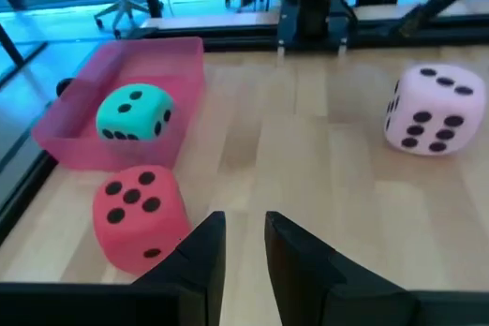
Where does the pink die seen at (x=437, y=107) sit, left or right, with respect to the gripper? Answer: Right
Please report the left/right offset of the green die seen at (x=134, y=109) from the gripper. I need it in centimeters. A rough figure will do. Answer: Left 11 cm
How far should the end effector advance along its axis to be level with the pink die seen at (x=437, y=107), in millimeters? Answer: 219 mm
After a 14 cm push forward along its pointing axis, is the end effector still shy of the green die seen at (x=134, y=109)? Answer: Yes
